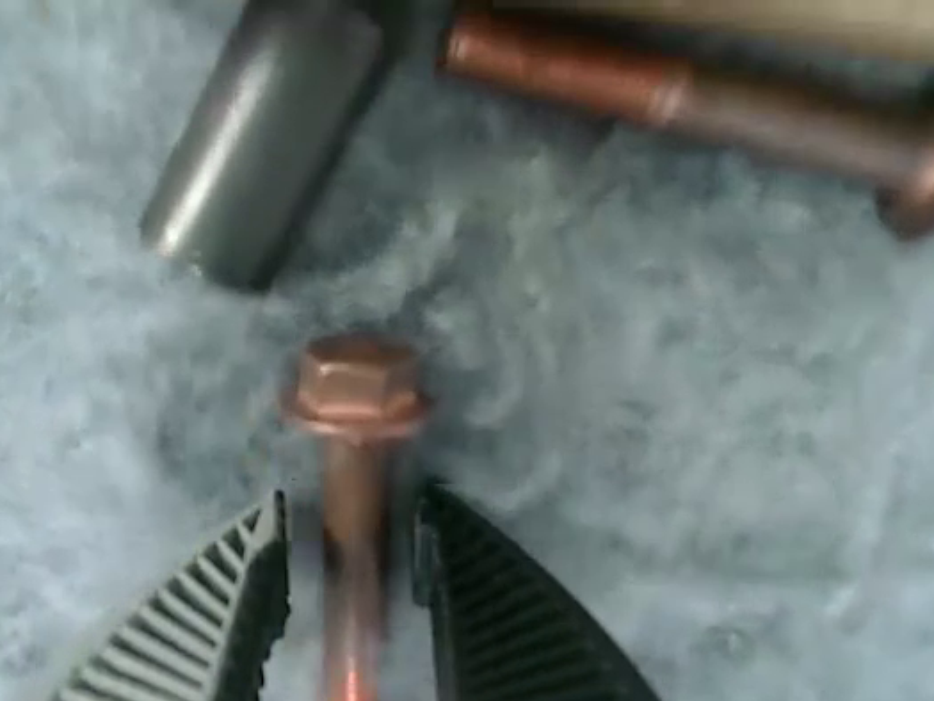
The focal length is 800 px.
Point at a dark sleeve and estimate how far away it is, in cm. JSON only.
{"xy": [262, 152], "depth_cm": 9.0}
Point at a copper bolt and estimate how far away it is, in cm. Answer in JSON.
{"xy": [356, 381], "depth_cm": 10.5}
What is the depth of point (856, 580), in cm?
12.3
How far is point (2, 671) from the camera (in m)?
0.12
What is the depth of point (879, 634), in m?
0.13
